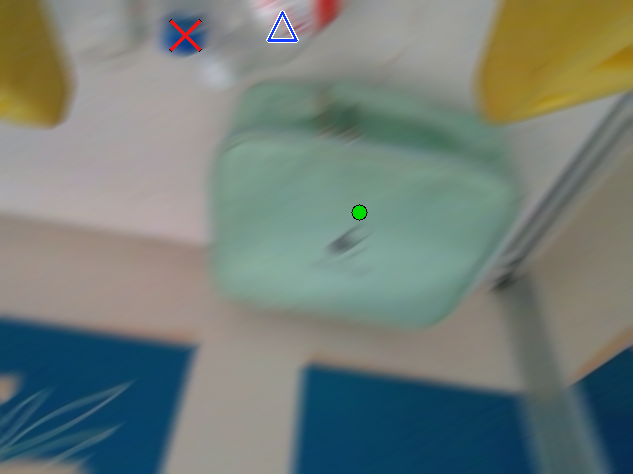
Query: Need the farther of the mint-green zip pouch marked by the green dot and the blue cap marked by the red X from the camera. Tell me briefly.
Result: The mint-green zip pouch is more distant.
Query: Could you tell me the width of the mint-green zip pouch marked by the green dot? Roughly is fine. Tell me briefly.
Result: About 10 in across.
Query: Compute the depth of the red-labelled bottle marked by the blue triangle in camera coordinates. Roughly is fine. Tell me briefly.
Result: It's 11 in away.
